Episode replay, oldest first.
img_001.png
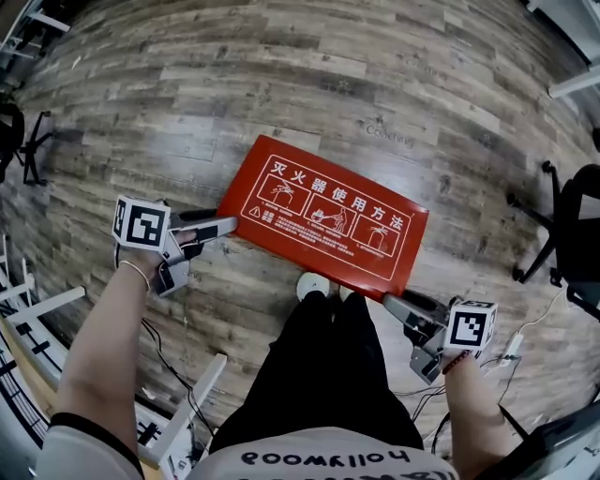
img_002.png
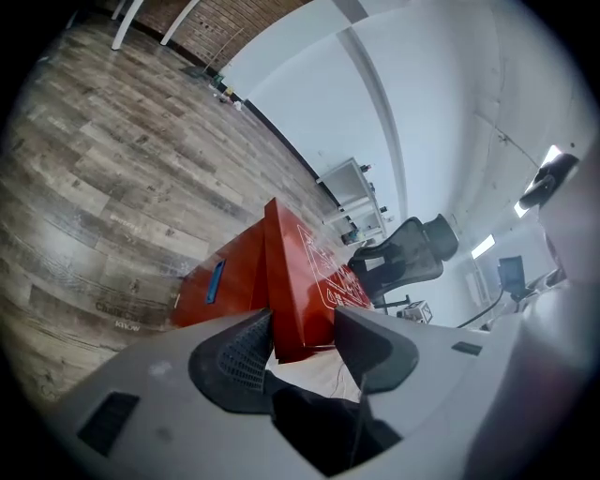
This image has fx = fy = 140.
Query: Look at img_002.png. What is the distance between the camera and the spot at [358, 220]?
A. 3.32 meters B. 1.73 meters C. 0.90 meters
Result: A. 3.32 meters
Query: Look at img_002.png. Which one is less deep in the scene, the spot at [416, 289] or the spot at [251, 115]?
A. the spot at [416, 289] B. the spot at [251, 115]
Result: B. the spot at [251, 115]
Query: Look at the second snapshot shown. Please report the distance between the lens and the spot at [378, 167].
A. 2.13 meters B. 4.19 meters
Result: A. 2.13 meters
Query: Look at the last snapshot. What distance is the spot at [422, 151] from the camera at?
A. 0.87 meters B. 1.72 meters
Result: B. 1.72 meters
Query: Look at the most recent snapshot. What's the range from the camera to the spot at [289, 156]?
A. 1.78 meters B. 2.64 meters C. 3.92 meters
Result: A. 1.78 meters
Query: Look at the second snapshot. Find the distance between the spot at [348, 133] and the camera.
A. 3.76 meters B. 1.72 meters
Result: B. 1.72 meters
